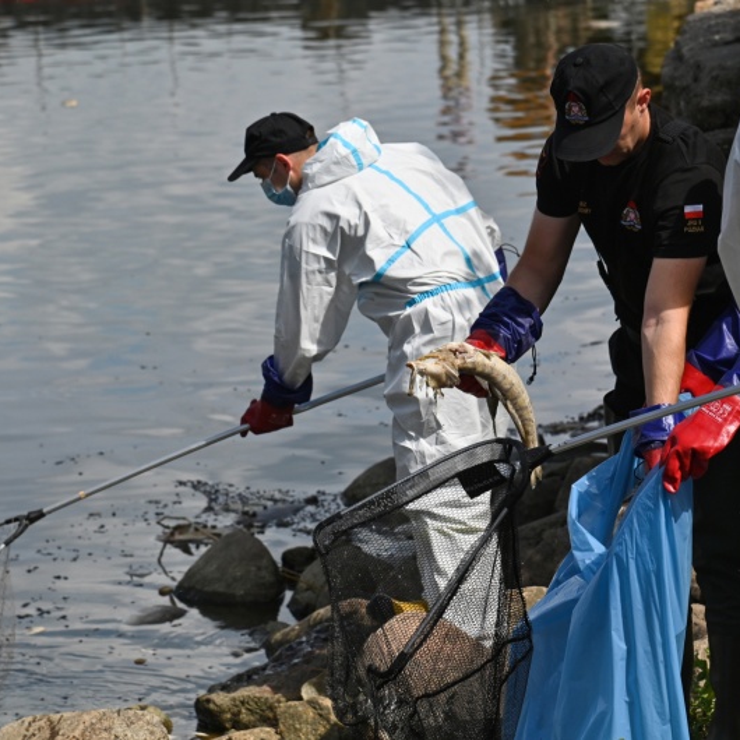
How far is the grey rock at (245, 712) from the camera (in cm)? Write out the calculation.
Edge pixels: (194, 709), (286, 700)
True size ≈ 35.0 cm
Size in pixels = √((286 − 194)² + (709 − 700)²) = 92 px
Focal length ≈ 3020 px
Depth = focal length × true size / size in pixels = 3020 × 35.0 / 92 = 1148.9 cm
